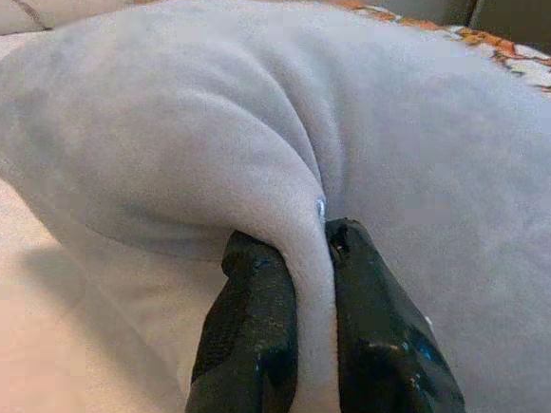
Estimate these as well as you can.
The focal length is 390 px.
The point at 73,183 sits 4.9 inches from the camera.
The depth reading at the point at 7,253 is 13.8 inches.
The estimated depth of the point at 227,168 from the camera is 3.3 inches.
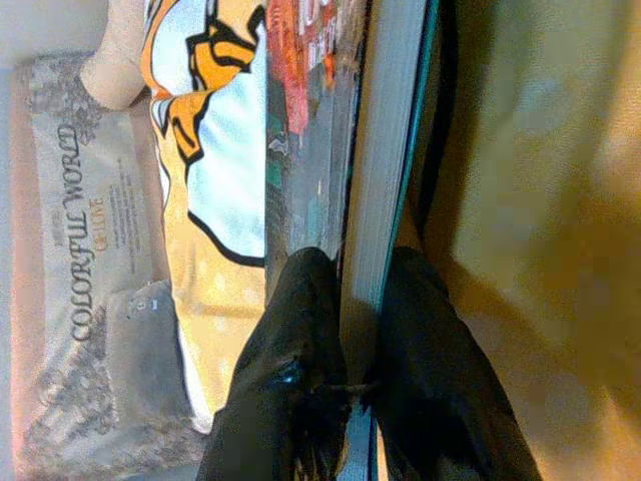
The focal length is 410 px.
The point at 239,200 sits 8.1 inches from the camera.
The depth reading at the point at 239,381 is 2.6 inches.
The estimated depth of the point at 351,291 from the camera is 2.9 inches.
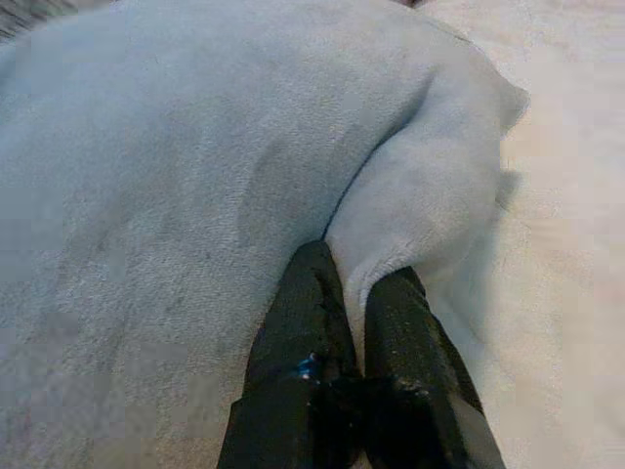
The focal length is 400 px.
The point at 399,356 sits 2.4 inches from the camera.
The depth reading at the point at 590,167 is 12.4 inches.
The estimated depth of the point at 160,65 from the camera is 4.1 inches.
